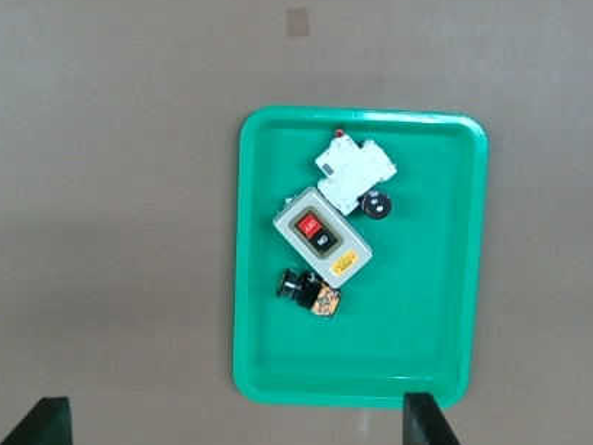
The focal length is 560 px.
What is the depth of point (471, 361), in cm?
65.0
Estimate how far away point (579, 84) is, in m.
0.611
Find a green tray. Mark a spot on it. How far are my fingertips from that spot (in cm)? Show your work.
Where the fingertips would meet: pixel (240, 405), depth: about 16.4 cm
Green tray: pixel (397, 335), depth: about 64.3 cm
Ahead = object depth - fingertip depth = 64.3 - 16.4 = 47.9 cm
Right of the fingertips: about 15.0 cm
Down from the fingertips: about 10.1 cm
Straight-line distance = sqrt(ahead^2 + right^2 + down^2) = sqrt(47.9^2 + 15.0^2 + 10.1^2) = 51.2 cm
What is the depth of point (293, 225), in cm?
58.0
